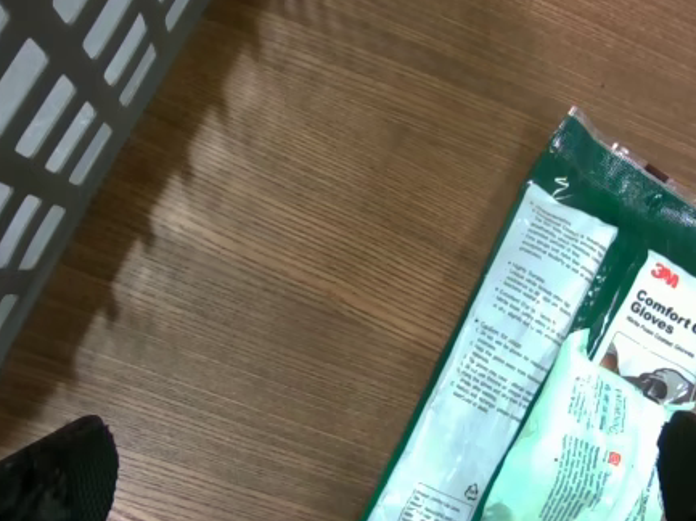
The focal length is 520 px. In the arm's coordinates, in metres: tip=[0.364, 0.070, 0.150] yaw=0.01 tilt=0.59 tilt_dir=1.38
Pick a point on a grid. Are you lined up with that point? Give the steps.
Grid: pixel (24, 55)
Where the gripper would land: (341, 370)
Gap right in the picture ≈ -0.090 m
Gap up in the picture ≈ 0.090 m
Picture right, in the arm's axes = (cos(yaw), sin(yaw)) = (cos(0.01), sin(0.01)) = (1.000, 0.010)
Picture up, in the arm's axes = (-sin(yaw), cos(yaw)) = (-0.010, 1.000)
Move = gap right · picture right + gap up · picture up = -0.090 · (1.000, 0.010) + 0.090 · (-0.010, 1.000) = (-0.091, 0.089) m
Goal = tip + move = (0.364, 0.070) + (-0.091, 0.089) = (0.273, 0.159) m
Distance to move = √((-0.091)² + 0.089²) = 0.127 m
Lined up (within 0.02 m)? 0.127 ≥ 0.02, so no
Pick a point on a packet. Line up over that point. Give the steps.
Packet: pixel (582, 274)
Where the gripper would land: (341, 370)
Gap right in the picture ≈ 0.120 m
Gap up in the picture ≈ 0.048 m
Picture right, in the arm's axes = (cos(yaw), sin(yaw)) = (cos(0.01), sin(0.01)) = (1.000, 0.010)
Picture up, in the arm's axes = (-sin(yaw), cos(yaw)) = (-0.010, 1.000)
Move = gap right · picture right + gap up · picture up = 0.120 · (1.000, 0.010) + 0.048 · (-0.010, 1.000) = (0.120, 0.049) m
Goal = tip + move = (0.364, 0.070) + (0.120, 0.049) = (0.484, 0.119) m
Distance to move = √(0.120² + 0.049²) = 0.130 m
Lined up to begin with (within 0.02 m)? 0.130 ≥ 0.02, so no
